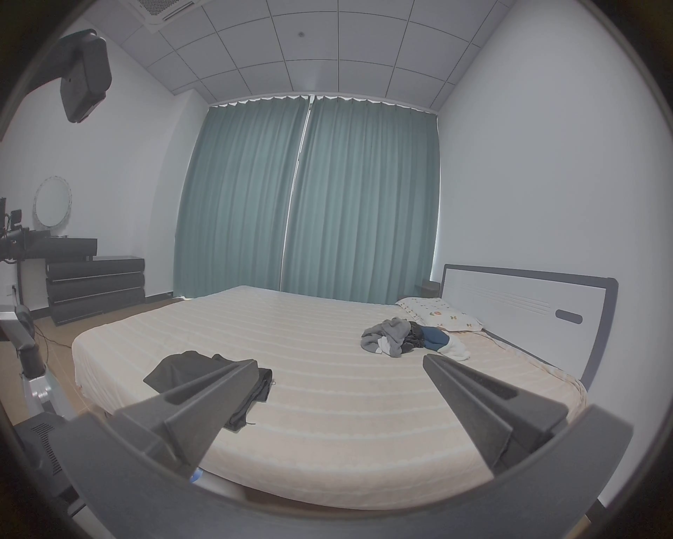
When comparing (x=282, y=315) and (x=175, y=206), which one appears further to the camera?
(x=175, y=206)

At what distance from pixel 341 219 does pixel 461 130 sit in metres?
1.618

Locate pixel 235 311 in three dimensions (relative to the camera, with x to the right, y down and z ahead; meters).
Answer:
(-0.588, 0.247, 0.970)

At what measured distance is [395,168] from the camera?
1885 mm

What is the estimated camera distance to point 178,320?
677mm

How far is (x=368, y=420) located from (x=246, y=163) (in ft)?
8.436

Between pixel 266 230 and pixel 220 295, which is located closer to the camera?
pixel 220 295

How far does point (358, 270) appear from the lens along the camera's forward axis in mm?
1976

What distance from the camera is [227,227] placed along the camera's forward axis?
196.1 cm

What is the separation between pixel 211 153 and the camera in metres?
1.904

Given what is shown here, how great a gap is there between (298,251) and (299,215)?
0.394m

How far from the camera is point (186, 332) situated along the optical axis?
608 millimetres

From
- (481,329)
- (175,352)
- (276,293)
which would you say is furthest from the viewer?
(276,293)

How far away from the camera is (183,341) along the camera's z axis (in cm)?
53.4

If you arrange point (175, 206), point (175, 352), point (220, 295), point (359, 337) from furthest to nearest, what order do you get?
point (175, 206), point (220, 295), point (359, 337), point (175, 352)

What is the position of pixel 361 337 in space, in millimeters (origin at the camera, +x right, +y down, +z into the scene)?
(128, 337, 877)

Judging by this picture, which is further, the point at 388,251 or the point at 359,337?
the point at 388,251

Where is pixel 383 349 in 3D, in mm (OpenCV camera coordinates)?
(208, 344, 737)

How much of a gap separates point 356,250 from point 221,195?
1.808m

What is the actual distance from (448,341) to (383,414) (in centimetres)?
50.6

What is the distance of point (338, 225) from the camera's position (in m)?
1.940

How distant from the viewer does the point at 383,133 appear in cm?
186.1

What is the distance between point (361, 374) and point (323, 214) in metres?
1.683
